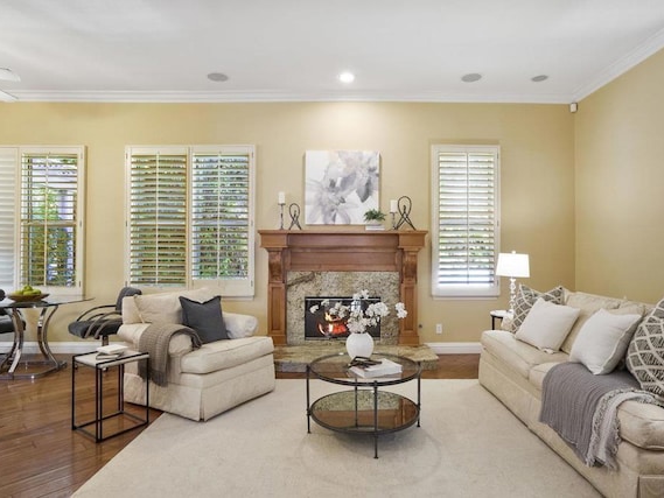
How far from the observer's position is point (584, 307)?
3.11 m

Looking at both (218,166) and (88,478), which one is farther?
(218,166)

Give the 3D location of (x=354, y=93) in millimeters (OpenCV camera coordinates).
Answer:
(280, -1929, 4891)

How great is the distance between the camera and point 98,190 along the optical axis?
5.08m

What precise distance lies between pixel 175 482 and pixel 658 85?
16.4 feet

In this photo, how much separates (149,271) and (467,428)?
4048 millimetres

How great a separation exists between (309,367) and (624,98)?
13.8 feet

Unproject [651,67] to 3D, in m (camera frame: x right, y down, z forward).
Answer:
(3.04, -1.73, 3.62)

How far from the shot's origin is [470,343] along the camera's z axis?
4.92 m

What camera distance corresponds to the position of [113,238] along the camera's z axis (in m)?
5.06

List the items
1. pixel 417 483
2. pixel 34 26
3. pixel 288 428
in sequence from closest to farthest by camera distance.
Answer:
pixel 417 483
pixel 288 428
pixel 34 26

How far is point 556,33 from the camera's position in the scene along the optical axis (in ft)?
11.5

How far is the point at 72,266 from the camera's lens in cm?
503

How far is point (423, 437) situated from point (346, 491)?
808 millimetres

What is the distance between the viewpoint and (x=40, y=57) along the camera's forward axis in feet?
13.7

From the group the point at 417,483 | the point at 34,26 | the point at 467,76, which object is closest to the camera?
the point at 417,483

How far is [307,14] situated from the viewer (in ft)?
10.8

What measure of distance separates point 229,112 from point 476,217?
3.40m

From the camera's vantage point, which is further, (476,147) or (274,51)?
(476,147)

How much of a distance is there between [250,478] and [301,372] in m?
1.97

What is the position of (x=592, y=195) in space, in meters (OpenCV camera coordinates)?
(3.10, -0.64, 4.57)

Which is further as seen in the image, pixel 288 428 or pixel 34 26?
pixel 34 26

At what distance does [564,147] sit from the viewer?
4.91 meters
